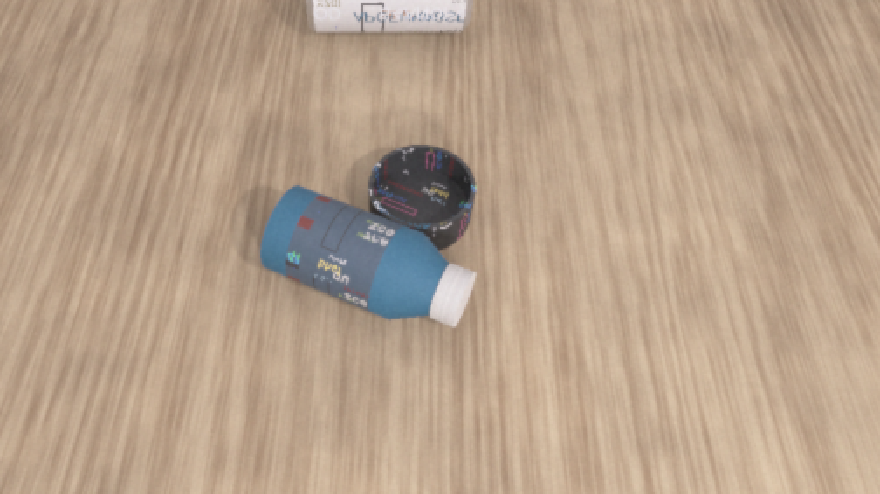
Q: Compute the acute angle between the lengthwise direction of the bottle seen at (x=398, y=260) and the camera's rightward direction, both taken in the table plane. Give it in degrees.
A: 23
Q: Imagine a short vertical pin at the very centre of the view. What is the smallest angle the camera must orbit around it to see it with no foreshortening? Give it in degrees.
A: 55
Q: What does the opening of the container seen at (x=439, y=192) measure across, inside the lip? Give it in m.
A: 0.056
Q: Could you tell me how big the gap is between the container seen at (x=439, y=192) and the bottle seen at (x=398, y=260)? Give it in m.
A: 0.005
